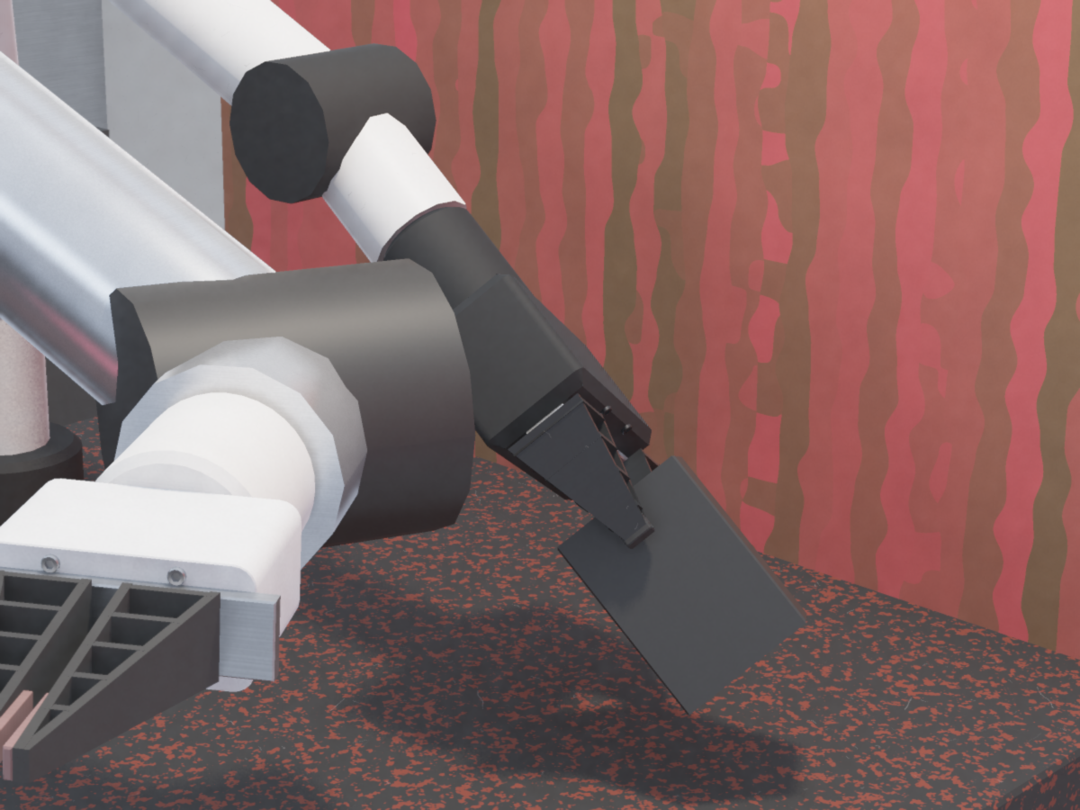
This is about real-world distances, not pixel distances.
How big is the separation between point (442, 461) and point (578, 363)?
0.396ft

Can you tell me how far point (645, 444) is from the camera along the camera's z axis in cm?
95.6

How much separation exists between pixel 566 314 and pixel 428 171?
0.26 metres

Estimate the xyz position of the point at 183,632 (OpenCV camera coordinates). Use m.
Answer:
(-0.090, 0.057, 0.566)

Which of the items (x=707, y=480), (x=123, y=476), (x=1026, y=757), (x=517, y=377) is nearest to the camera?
(x=123, y=476)

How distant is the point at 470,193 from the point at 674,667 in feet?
1.38

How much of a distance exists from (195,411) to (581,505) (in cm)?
21.5

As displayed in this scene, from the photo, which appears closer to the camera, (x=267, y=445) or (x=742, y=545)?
(x=267, y=445)

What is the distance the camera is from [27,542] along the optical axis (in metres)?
0.59

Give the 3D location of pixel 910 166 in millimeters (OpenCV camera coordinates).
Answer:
(167, -108, 1016)

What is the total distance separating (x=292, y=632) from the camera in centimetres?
102.9

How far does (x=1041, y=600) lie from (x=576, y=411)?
289 mm

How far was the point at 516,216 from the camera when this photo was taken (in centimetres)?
119.5

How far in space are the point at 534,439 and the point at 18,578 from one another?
293 millimetres

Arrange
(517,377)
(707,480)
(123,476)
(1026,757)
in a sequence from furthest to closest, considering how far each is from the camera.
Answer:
(707,480) > (1026,757) > (517,377) > (123,476)

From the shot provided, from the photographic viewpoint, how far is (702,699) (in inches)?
33.92

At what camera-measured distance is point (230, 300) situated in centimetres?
73.8

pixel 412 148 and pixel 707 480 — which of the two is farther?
pixel 707 480

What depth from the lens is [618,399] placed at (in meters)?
0.91

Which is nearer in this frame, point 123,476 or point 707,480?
point 123,476

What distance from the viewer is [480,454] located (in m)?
1.26

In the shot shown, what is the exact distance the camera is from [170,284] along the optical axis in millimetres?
750

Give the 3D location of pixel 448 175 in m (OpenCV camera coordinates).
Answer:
(-0.050, -0.124, 1.224)
